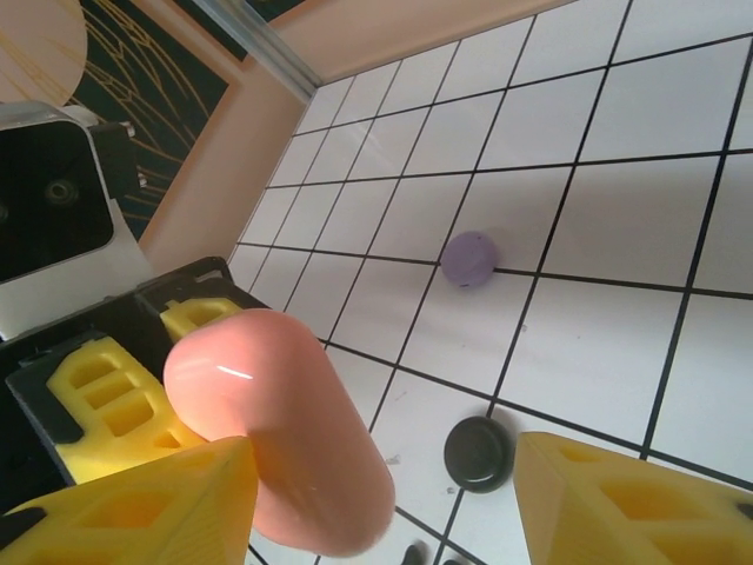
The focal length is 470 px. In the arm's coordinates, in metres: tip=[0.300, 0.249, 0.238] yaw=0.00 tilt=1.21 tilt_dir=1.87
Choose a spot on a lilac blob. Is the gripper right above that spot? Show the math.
Lilac blob: at (468, 259)
Going straight down, the gripper lands at: (664, 562)
Gap right in the picture ≈ -0.065 m
Gap up in the picture ≈ 0.217 m
Picture right, in the arm's axes = (cos(yaw), sin(yaw)) = (cos(0.00), sin(0.00)) = (1.000, 0.000)
Picture up, in the arm's axes = (-sin(yaw), cos(yaw)) = (0.000, 1.000)
Move = gap right · picture right + gap up · picture up = -0.065 · (1.000, 0.000) + 0.217 · (0.000, 1.000) = (-0.065, 0.217) m
Goal = tip + move = (0.300, 0.249) + (-0.065, 0.217) = (0.235, 0.466) m
Length of the move = √((-0.065)² + 0.217²) = 0.227 m
Lined up (within 0.02 m)? 0.227 ≥ 0.02, so no
